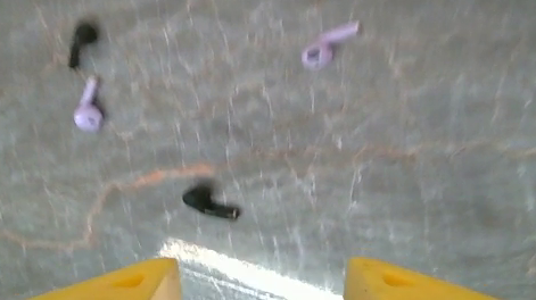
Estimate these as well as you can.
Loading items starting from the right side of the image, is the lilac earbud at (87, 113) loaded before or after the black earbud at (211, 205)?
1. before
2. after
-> 2
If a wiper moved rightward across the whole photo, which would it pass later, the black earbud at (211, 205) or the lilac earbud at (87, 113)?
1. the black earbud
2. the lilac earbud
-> 1
